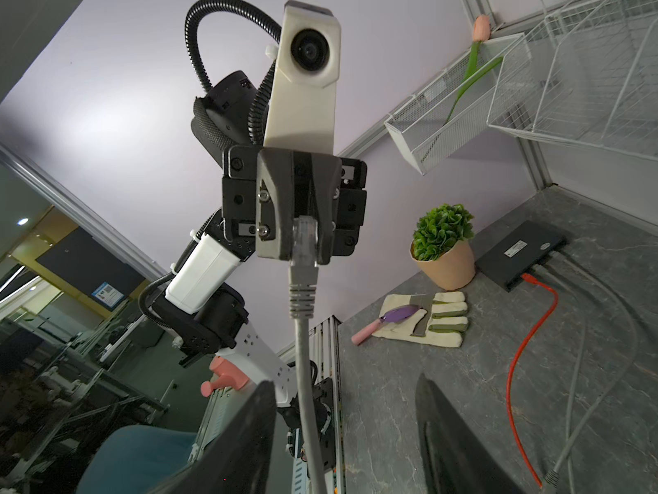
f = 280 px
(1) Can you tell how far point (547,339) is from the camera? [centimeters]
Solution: Somewhere near 47.2 centimeters.
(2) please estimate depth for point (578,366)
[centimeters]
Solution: 41.8 centimeters from the camera.
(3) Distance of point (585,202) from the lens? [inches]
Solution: Looks like 23.3 inches.
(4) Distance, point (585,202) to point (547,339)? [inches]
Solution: 13.3 inches
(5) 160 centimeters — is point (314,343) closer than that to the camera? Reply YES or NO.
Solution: YES
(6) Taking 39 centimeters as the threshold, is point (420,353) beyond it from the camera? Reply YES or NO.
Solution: YES
